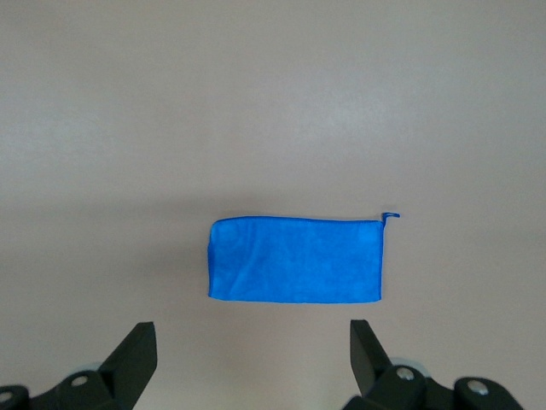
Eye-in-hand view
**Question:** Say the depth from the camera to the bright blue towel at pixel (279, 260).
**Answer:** 56.9 cm

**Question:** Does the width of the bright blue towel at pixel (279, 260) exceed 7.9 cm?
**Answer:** yes

